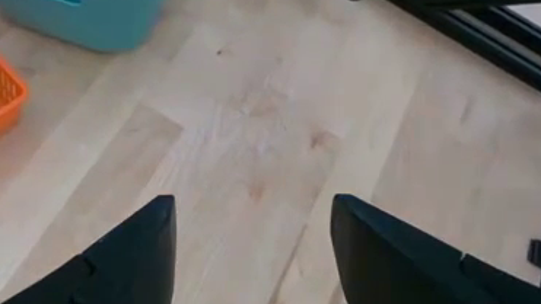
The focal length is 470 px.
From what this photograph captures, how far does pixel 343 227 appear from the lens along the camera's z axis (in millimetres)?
101

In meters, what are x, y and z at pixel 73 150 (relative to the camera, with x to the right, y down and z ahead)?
(-0.171, -0.001, 0.392)

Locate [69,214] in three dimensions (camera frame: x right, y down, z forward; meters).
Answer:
(-0.166, 0.052, 0.373)

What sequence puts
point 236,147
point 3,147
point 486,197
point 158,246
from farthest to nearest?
point 486,197 → point 236,147 → point 3,147 → point 158,246

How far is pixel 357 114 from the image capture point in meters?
0.51

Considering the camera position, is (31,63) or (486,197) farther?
(486,197)

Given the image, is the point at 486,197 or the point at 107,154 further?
the point at 486,197

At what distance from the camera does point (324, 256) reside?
43.6 cm

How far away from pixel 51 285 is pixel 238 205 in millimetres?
364

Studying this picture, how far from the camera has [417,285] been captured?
7.4 cm

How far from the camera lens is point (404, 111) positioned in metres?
0.53

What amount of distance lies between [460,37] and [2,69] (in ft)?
1.65

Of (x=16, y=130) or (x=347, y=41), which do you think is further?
(x=347, y=41)

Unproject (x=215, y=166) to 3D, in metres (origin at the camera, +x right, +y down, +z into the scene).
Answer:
(-0.052, 0.013, 0.432)

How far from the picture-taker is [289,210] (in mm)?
440

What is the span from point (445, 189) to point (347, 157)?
108 mm

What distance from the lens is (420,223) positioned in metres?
0.48

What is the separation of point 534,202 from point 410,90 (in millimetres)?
172

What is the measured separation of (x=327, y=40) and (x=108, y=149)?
270mm

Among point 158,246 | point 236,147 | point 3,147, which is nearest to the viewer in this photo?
point 158,246

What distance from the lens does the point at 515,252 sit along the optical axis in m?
0.51

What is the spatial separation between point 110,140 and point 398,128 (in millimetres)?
296

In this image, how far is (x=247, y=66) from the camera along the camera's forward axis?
48.3 cm
